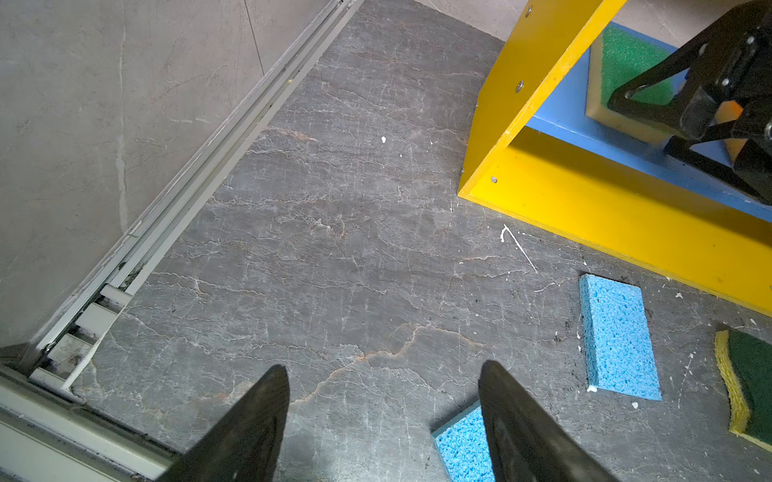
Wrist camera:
Query: How far does the TCP still need to travel forward to reach the level of the yellow bottom board seen at (561, 188)?
Result: 30.8 centimetres along the approach axis.
Query: For the blue board seen at (561, 119), what's the left/right correction for the gripper?
Result: Just about 16.2 centimetres to the right.
Query: What's the depth of the blue board seen at (561, 119) in this frame?
Result: About 24.4 centimetres from the camera.
Query: right shift needed to reach the yellow bottom board seen at (561, 188)?
Result: yes
